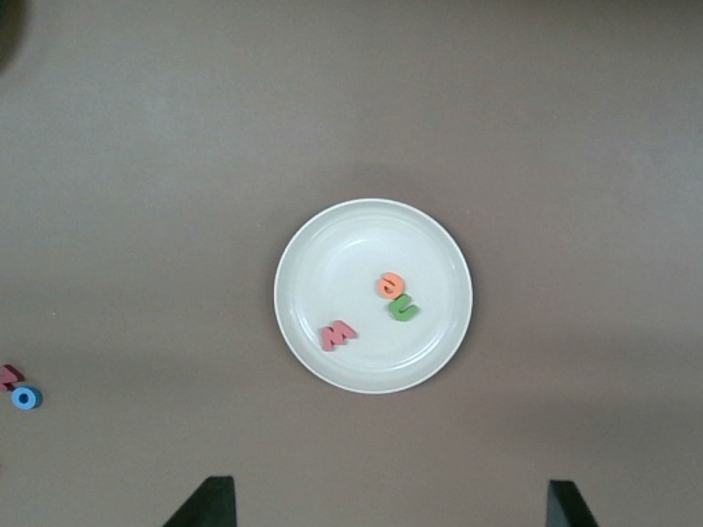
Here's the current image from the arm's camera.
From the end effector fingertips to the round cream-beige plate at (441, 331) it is 15.4 inches.
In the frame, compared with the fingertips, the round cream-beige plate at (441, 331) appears higher.
